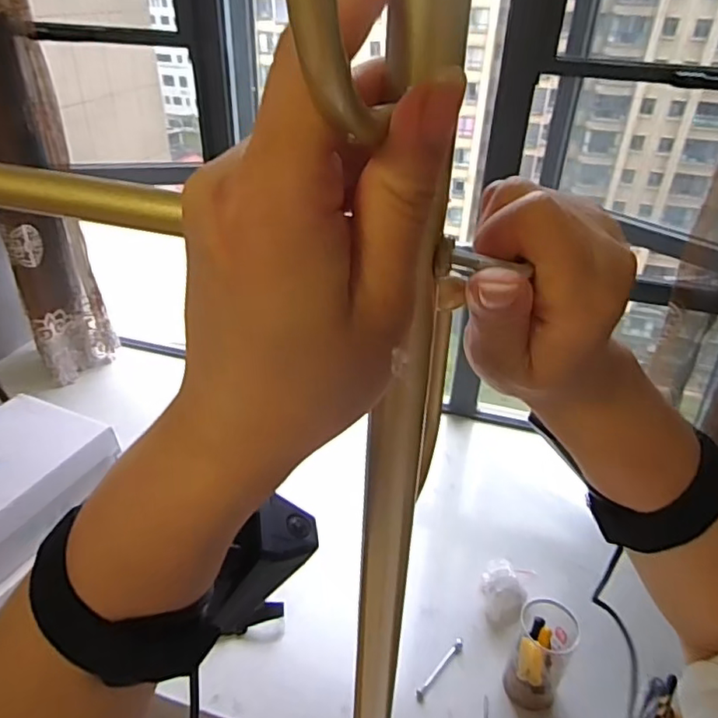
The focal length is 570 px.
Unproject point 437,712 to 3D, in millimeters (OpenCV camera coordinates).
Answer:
(127, 575, 936)

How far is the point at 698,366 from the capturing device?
122.0 cm

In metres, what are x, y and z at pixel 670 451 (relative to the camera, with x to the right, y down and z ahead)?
(0.137, 0.041, 0.253)

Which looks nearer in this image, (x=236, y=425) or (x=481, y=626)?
(x=236, y=425)

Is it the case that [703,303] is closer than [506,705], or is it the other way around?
[506,705]

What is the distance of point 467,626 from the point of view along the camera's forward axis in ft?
3.525

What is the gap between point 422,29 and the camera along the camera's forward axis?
14.4cm

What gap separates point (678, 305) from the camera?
47.17 inches

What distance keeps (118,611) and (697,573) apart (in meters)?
0.262

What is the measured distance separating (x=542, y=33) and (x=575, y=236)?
1.043 metres

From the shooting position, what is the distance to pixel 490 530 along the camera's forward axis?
1409mm

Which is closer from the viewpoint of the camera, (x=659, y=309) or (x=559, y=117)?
(x=659, y=309)

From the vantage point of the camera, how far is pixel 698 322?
119.0 centimetres

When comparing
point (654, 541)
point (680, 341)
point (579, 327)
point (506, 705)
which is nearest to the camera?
point (579, 327)

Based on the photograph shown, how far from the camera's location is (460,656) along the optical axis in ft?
3.337

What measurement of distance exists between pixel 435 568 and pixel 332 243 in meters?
1.399

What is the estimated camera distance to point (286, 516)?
0.245 meters

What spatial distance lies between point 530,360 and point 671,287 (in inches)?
45.91

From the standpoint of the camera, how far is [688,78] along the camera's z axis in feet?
3.307

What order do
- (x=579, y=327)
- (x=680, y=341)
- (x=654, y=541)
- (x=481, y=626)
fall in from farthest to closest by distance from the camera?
(x=680, y=341) → (x=481, y=626) → (x=654, y=541) → (x=579, y=327)

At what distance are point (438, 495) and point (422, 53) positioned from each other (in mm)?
1370

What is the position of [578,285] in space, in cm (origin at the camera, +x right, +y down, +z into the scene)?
(6.7, -2.2, 17.6)

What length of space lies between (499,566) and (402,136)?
1051 mm
